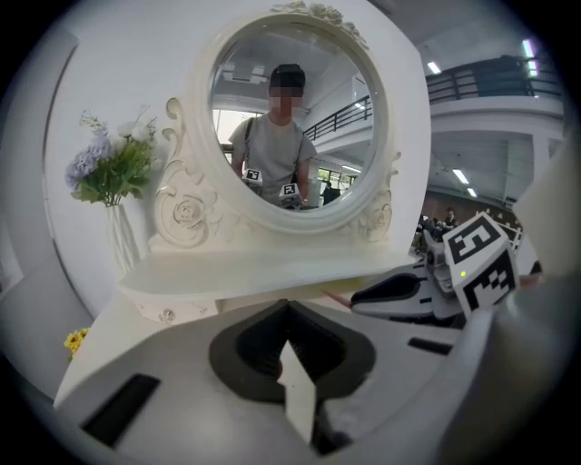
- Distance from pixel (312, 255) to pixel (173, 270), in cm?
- roughly 30.5 cm
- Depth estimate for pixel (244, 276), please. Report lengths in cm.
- roughly 22.9 cm
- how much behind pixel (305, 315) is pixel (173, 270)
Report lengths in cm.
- roughly 12.7 cm
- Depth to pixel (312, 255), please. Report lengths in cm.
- roughly 34.0 cm
